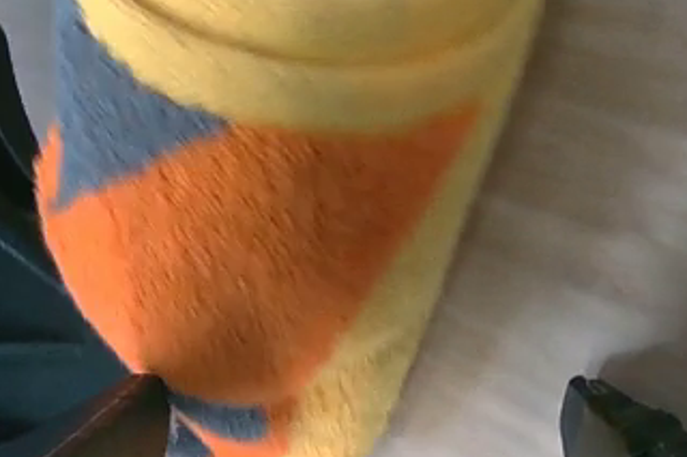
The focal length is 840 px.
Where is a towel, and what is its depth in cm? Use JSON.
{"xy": [267, 149], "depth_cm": 10.9}
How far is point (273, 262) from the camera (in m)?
0.12
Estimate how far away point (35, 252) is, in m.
0.17
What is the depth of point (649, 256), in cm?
13.4
